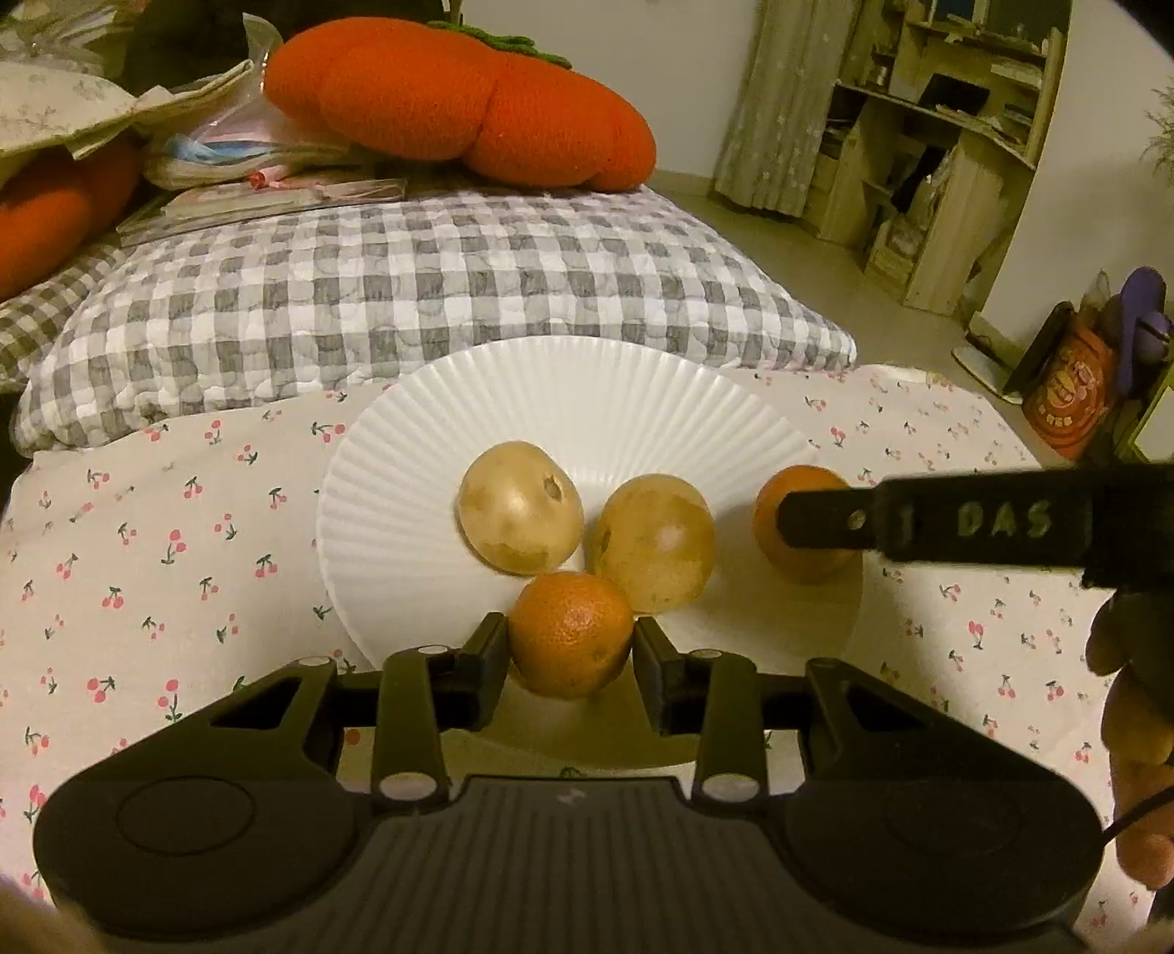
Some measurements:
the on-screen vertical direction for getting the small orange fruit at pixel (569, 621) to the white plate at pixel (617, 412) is up
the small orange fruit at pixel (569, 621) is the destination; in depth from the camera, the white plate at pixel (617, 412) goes closer
